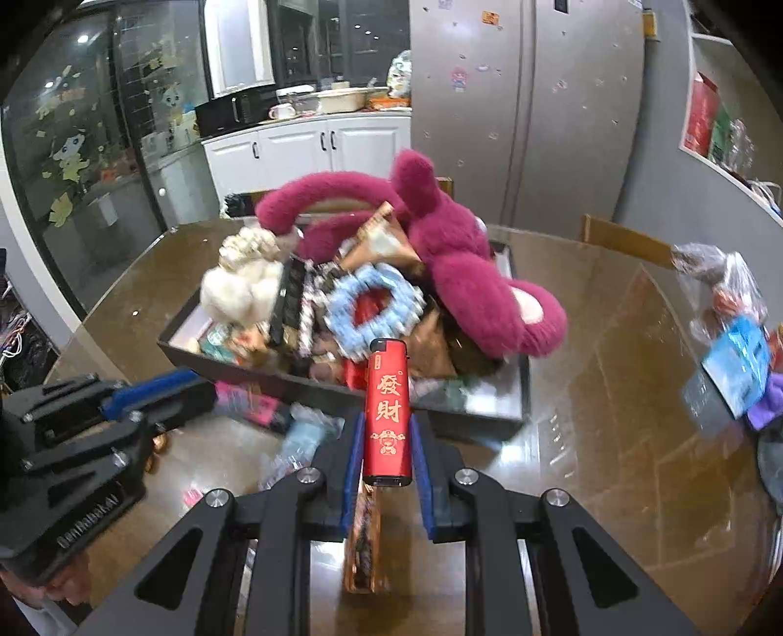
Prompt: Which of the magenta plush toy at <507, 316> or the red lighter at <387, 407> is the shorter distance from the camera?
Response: red lighter

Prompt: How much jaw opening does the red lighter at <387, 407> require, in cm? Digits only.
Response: 1.9

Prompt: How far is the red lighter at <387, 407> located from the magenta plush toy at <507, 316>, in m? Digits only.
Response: 0.088

